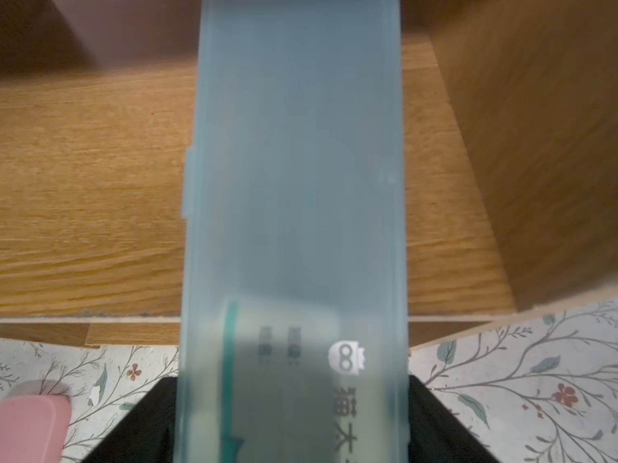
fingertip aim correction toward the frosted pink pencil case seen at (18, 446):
Left: 9.7 inches, down: 7.1 inches
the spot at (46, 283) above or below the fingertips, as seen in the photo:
Above
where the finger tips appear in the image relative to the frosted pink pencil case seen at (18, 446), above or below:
Above
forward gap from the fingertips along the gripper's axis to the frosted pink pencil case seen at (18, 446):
3.1 inches
